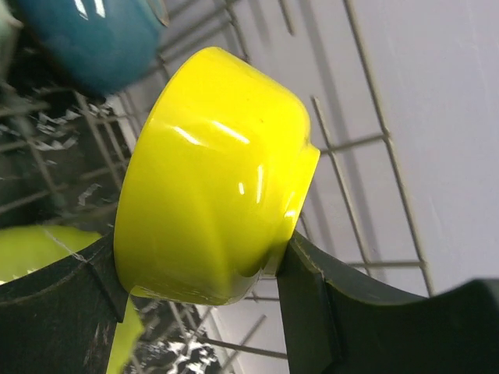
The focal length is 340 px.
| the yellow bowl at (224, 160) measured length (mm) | 89 |
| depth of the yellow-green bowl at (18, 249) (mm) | 152 |
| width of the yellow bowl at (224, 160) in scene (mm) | 59 |
